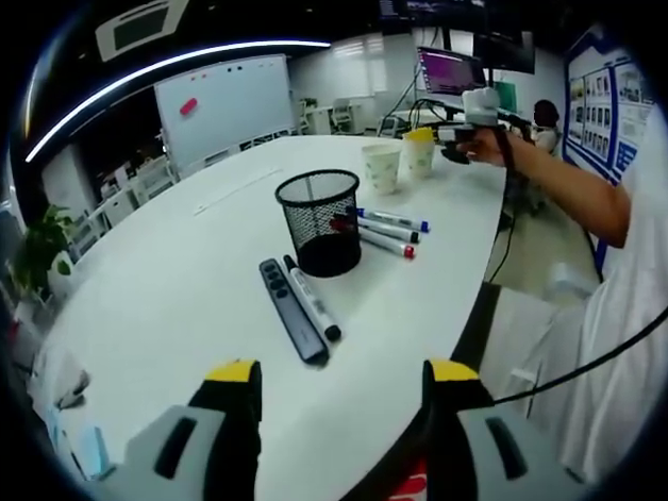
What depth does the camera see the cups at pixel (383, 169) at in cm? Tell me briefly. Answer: From the viewpoint of this photo, the cups at pixel (383, 169) is 36.5 cm away.
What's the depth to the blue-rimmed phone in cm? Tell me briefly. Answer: I can't find the blue-rimmed phone in this picture.
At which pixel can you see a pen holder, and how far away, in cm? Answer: (318, 221), 21.1 cm
